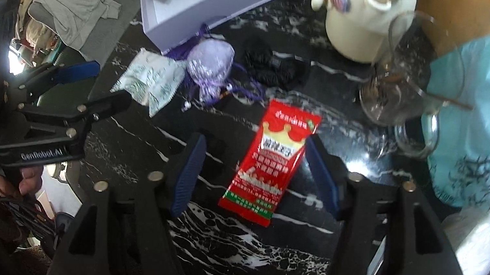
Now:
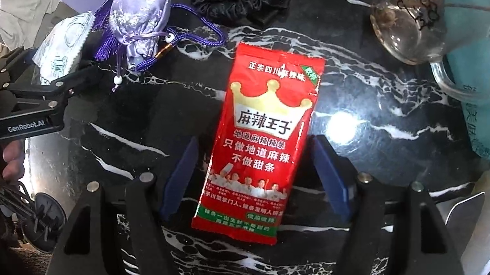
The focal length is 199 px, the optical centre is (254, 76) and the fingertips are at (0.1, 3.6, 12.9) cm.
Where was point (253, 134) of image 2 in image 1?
[270, 153]
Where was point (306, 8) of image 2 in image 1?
[317, 80]
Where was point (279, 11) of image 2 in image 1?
[298, 82]
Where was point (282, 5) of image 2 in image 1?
[301, 78]
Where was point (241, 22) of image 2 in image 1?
[275, 85]
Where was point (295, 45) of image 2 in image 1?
[305, 104]
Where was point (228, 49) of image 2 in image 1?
[264, 101]
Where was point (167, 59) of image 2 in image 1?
[224, 99]
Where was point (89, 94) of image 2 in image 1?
[165, 110]
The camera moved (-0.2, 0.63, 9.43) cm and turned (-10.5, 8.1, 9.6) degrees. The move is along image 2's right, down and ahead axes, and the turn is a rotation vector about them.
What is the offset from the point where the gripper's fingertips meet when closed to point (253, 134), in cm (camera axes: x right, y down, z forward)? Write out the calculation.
In image 1: (270, 153)
Lens distortion: too large to triangulate
Depth ≈ 11.5 cm
Right of the camera ≈ -0.1 cm
Down from the camera ≈ 3.5 cm
Offset = (right, down, depth) − fingertips = (-0.1, 3.5, 11.5) − (0.1, 3.6, 12.9) = (-0.2, -0.1, -1.4) cm
Would closing now pinch that exact spot? yes
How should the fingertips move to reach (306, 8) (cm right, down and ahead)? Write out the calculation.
In image 1: (317, 80)
Lens distortion: too large to triangulate
Depth ≈ 15.2 cm
Right of the camera ≈ 4.2 cm
Down from the camera ≈ -5.6 cm
Offset = (right, down, depth) − fingertips = (4.2, -5.6, 15.2) − (0.1, 3.6, 12.9) = (4.1, -9.2, 2.3) cm
Would closing now pinch that exact spot? no
